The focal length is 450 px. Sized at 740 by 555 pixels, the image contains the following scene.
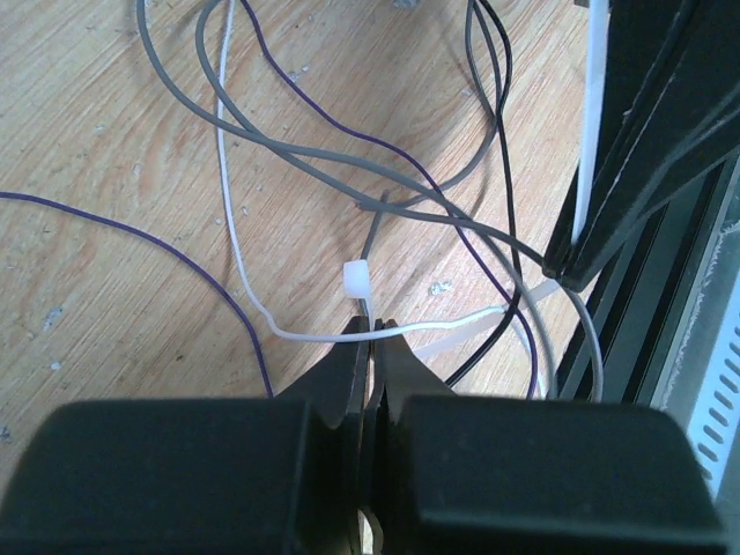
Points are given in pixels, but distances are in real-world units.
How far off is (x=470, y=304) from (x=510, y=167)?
0.246 ft

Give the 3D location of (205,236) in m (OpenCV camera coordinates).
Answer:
(-0.063, -0.016, 0.172)

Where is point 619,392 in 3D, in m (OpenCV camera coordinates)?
(0.132, 0.060, 0.239)

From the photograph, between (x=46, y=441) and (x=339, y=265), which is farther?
(x=339, y=265)

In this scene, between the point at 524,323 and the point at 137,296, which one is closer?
the point at 137,296

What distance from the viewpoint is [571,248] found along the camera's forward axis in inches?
4.77

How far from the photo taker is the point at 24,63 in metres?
0.155

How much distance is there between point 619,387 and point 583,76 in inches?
6.84

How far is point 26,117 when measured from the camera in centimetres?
15.4

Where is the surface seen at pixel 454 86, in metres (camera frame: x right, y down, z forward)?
(0.042, -0.095, 0.222)

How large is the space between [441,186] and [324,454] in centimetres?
18.1

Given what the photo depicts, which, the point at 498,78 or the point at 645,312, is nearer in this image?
the point at 498,78

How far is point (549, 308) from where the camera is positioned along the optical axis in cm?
23.1

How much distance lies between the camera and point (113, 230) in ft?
0.528

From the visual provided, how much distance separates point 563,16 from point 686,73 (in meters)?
0.196

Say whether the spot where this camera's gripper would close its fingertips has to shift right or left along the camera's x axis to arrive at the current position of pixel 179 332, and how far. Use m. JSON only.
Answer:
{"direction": "left", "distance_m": 0.064}

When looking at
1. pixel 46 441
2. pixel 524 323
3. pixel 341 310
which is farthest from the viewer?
pixel 524 323

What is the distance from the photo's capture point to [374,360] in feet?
0.359

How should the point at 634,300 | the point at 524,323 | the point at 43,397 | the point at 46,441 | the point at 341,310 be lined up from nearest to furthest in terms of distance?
the point at 46,441 < the point at 43,397 < the point at 341,310 < the point at 524,323 < the point at 634,300

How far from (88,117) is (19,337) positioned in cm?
8.0

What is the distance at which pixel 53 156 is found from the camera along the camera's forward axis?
156 millimetres

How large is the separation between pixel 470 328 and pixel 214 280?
11.6 centimetres

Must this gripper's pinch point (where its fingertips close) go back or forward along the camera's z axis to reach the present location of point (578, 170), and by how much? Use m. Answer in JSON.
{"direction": "back", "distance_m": 0.035}

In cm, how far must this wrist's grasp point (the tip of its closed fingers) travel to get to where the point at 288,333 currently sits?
3.9

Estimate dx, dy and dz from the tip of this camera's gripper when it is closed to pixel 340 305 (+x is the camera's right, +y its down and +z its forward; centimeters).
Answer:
(-0.6, -0.7, 4.0)

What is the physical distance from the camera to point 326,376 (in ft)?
0.306

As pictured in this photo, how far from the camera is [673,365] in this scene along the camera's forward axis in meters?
0.252
